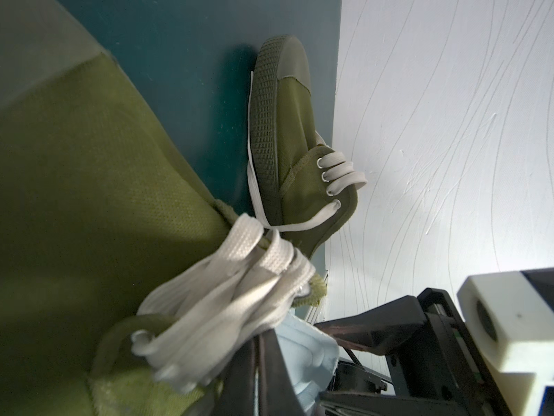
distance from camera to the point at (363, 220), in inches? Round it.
25 in
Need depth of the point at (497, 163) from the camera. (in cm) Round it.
51 cm
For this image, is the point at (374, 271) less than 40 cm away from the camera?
No
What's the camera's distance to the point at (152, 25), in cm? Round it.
11 cm
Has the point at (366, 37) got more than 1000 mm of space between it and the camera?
No
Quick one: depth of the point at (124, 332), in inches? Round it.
3 in
